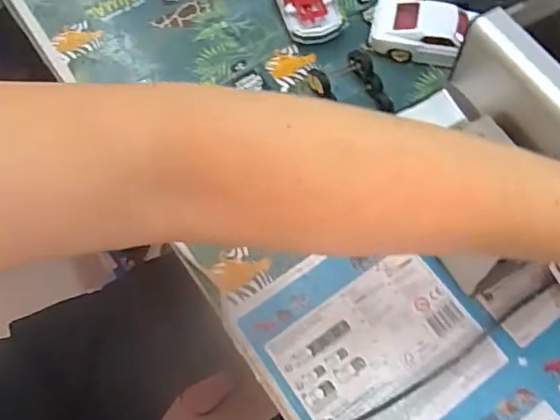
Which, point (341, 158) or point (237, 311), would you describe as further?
point (237, 311)

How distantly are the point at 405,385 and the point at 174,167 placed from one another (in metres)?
0.243

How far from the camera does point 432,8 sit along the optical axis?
49.0 centimetres

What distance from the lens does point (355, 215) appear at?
0.824 ft

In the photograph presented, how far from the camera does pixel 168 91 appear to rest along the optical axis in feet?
0.804

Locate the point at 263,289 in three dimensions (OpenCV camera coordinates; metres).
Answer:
(-0.010, 0.058, 0.425)

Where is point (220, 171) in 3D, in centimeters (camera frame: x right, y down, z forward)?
(-2.4, -1.6, 23.6)

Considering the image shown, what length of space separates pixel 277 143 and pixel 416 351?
229 mm

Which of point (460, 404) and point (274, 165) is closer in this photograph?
point (274, 165)

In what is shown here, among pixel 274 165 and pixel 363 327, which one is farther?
pixel 363 327

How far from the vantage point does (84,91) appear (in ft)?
0.785

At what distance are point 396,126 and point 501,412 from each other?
23.1 cm

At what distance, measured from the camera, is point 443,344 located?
399 millimetres

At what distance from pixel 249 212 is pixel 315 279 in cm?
18.5

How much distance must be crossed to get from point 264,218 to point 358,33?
333 mm

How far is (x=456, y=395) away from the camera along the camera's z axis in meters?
0.384

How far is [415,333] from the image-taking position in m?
0.404

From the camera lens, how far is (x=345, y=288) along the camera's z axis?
16.52 inches

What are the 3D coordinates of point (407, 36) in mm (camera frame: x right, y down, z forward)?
(114, -154, 484)

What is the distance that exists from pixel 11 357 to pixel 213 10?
1.292ft

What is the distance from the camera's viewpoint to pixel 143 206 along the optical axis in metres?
0.243
